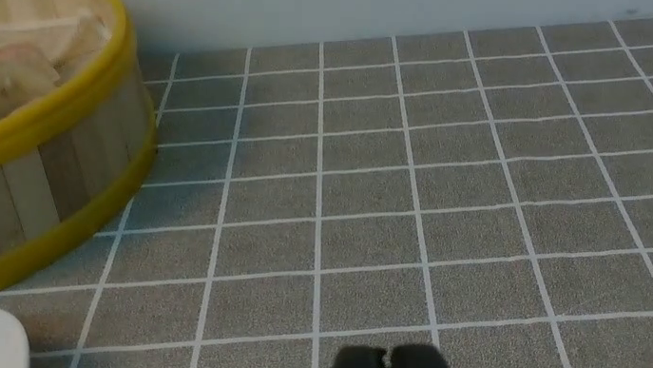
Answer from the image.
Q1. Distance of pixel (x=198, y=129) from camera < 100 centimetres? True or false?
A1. True.

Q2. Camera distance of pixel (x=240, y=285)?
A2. 38.0 centimetres.

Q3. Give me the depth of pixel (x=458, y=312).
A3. 35.2 centimetres.

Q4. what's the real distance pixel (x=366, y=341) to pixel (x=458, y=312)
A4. 4.1 centimetres.

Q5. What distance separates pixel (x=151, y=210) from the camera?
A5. 43.6 centimetres.

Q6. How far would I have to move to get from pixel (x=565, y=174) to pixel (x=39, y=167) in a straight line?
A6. 24.9 centimetres.

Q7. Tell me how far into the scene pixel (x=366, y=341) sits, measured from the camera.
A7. 34.4 centimetres.

